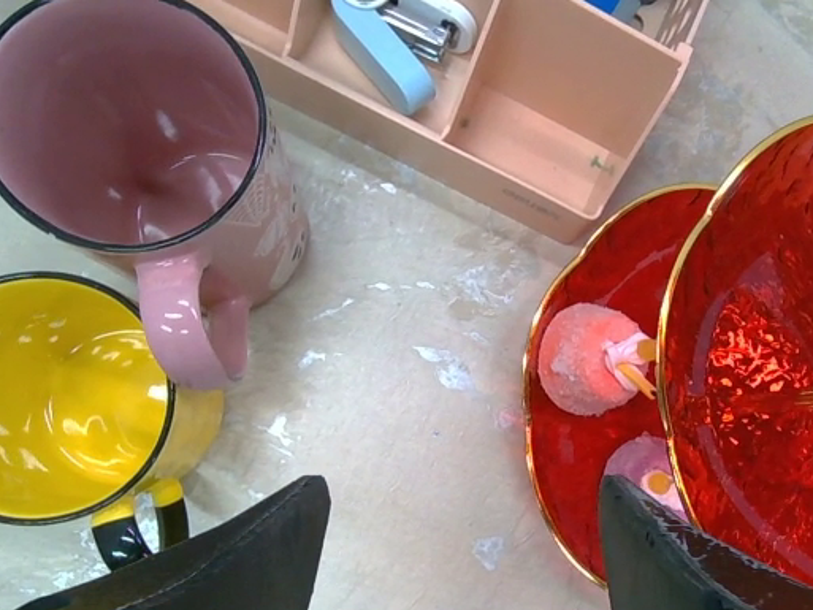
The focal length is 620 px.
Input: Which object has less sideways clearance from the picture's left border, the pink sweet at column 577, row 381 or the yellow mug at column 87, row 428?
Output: The yellow mug.
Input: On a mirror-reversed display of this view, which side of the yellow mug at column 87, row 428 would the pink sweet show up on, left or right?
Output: Left.
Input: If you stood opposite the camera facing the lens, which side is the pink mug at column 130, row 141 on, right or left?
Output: Right.
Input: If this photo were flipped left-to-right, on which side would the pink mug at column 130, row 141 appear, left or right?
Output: Right.
